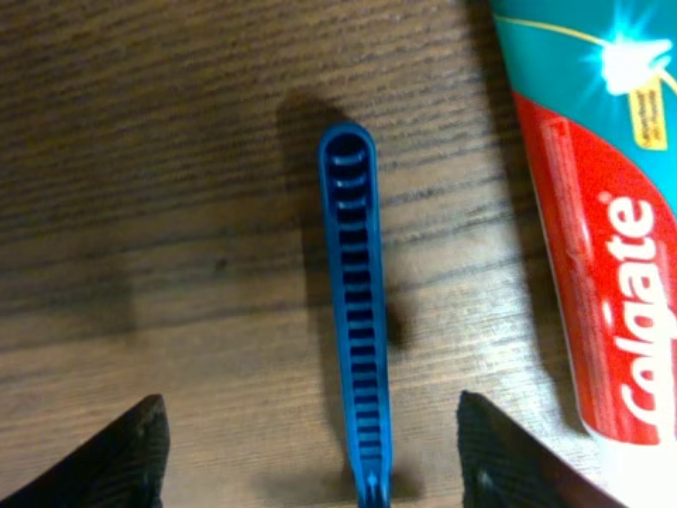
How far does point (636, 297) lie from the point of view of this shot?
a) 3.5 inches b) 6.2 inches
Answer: a
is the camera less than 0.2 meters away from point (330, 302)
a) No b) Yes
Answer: b
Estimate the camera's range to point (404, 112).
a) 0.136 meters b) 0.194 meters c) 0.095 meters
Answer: c
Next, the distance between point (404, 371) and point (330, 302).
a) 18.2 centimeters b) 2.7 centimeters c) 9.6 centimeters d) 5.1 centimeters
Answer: b
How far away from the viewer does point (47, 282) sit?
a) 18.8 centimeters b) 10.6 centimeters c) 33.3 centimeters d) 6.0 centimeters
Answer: b
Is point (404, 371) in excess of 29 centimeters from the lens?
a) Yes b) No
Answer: b
